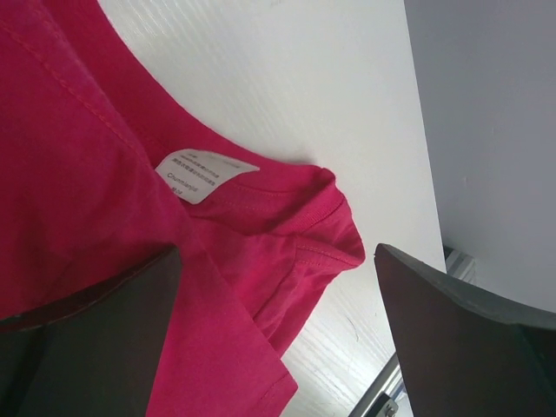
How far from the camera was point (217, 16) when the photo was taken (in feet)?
0.422

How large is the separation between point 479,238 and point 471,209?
0.051m

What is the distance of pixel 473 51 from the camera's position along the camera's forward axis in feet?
0.743

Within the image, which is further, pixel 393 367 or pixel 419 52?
pixel 393 367

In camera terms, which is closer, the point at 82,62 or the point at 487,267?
the point at 82,62

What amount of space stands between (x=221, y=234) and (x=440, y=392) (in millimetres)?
105

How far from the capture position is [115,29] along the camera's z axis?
109 millimetres

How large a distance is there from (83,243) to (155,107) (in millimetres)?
55

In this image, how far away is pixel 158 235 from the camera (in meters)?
0.135

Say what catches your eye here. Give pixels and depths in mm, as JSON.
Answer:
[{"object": "t-shirt", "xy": [87, 130], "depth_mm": 109}]

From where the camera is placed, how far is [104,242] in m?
0.122

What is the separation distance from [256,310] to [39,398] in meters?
0.130

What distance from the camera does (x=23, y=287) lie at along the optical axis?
11.1cm

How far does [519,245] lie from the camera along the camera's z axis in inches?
13.87

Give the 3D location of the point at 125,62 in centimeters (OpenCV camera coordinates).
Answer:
(-5.2, -5.1, 11.3)

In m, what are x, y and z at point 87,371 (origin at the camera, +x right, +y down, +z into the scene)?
(-0.045, 0.037, 0.079)

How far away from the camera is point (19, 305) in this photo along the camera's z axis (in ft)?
0.366

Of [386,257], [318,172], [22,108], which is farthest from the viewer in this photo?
[318,172]
